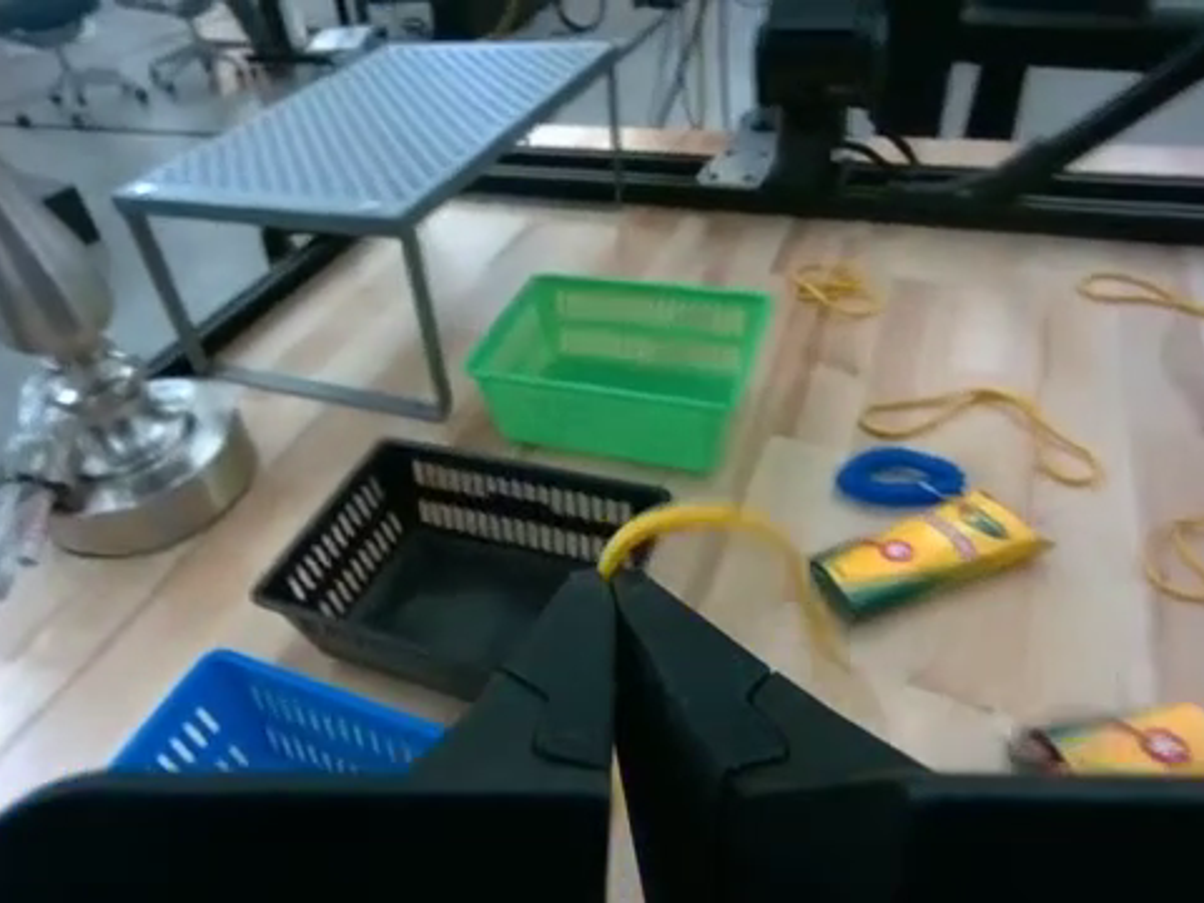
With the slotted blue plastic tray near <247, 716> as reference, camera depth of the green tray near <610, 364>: farther.
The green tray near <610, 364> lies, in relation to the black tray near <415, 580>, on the right side of it in the image.
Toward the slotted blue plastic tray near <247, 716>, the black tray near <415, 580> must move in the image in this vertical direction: down.
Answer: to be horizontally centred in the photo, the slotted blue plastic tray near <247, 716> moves right.
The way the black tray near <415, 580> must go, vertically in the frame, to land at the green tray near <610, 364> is up.
